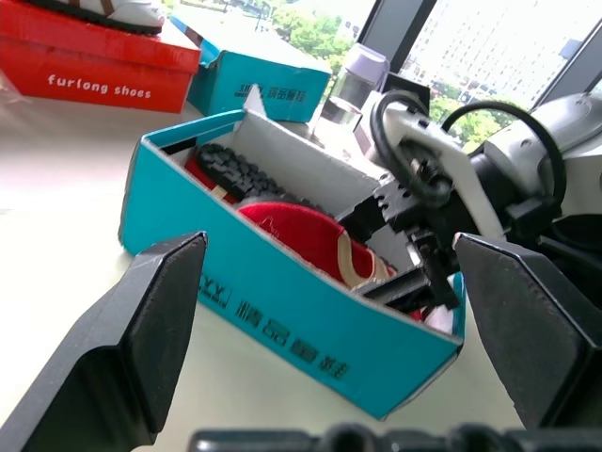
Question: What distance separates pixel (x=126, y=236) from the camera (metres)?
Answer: Roughly 0.210 m from the viewpoint.

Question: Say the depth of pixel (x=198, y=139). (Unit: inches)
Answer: 9.5 in.

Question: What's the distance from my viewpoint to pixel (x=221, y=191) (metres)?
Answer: Looks like 0.237 m.

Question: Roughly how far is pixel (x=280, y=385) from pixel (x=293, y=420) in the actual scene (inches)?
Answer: 0.8 in

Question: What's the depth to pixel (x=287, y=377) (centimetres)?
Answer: Around 20.7 cm.

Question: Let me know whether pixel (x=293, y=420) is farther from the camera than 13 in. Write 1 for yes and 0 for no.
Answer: 0

